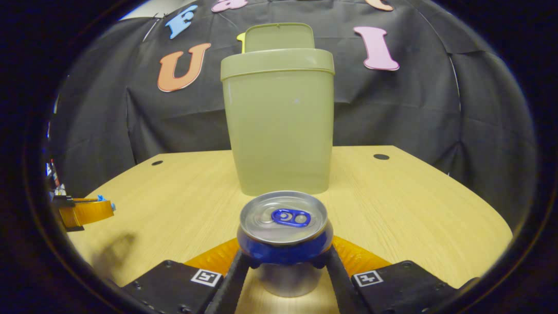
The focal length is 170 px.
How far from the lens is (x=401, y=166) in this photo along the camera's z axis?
389 millimetres

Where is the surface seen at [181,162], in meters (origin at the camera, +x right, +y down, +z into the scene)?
(-0.389, 0.022, 0.574)

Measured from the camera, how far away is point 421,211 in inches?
7.59

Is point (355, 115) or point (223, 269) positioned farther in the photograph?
point (355, 115)

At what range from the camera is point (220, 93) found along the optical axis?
2.152 feet

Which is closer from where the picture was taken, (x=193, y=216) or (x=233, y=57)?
(x=233, y=57)

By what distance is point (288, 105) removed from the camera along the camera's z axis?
0.253 m

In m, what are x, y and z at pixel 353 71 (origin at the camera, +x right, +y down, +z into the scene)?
(0.300, -0.410, 0.544)

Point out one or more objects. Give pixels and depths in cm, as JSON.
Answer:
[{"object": "bin", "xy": [279, 123], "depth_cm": 26.6}, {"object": "can", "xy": [284, 241], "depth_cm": 7.8}]

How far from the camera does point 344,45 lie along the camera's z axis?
0.516 meters

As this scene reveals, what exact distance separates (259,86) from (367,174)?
0.332 meters

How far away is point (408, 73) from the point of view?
467 mm

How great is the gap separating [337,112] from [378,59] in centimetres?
35.1

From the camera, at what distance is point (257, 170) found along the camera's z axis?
0.305 meters

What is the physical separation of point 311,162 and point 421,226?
23.9 centimetres

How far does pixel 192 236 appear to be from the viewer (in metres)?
0.198

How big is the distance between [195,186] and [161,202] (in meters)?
0.105

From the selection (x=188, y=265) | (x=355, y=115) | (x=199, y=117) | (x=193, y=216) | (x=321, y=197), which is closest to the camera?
(x=188, y=265)
